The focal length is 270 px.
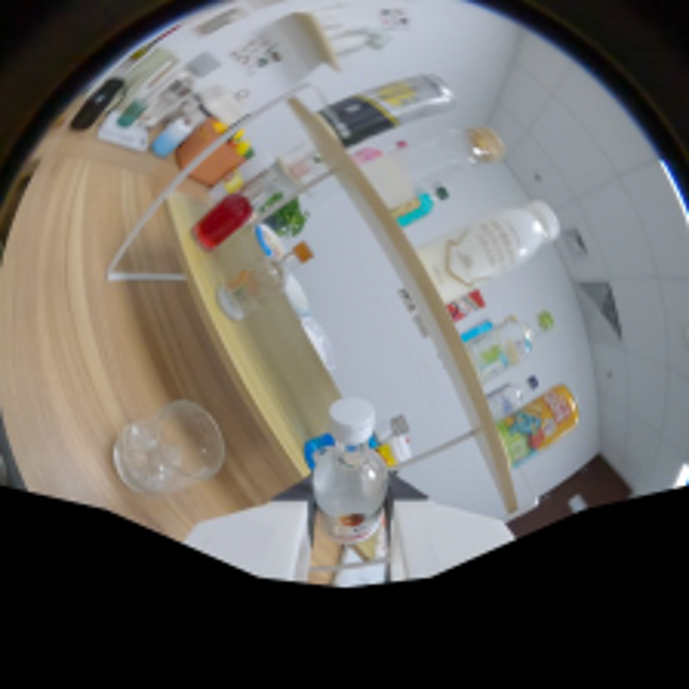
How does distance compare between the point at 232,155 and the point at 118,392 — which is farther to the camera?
the point at 232,155

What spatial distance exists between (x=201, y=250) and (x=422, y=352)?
1.893 meters

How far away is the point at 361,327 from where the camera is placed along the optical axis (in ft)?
6.682

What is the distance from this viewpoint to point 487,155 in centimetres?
17.3

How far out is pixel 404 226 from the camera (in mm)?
302

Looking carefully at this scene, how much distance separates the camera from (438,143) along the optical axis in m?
0.172

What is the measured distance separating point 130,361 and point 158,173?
50.4 cm

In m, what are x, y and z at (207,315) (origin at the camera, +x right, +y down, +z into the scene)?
(-0.121, -0.028, 0.215)

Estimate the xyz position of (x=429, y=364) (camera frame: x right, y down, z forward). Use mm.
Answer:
(644, 138, 1982)

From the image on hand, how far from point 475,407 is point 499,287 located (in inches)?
78.36

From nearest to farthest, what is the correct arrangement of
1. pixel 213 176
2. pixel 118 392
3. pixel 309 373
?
pixel 118 392 → pixel 309 373 → pixel 213 176

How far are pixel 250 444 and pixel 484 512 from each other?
9.196ft

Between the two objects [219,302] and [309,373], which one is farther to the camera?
[309,373]

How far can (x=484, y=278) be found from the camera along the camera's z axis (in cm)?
19.1

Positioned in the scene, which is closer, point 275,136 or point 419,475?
point 275,136

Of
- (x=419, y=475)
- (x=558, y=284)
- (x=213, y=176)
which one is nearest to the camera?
(x=213, y=176)

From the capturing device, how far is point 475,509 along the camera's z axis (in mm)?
2104

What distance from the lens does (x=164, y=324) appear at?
0.337 m

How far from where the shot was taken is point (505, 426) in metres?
0.215

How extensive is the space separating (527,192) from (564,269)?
721mm

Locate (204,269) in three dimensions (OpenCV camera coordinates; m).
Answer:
(-0.139, -0.077, 0.234)

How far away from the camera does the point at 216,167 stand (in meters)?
0.576

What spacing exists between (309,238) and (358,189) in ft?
6.520
